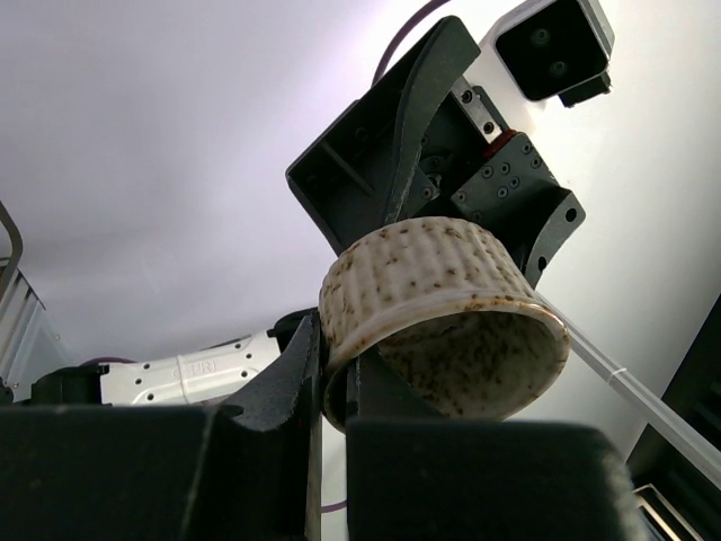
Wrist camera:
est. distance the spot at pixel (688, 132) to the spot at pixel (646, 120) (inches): 6
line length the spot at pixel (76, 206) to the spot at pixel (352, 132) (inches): 24
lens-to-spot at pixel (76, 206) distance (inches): 25
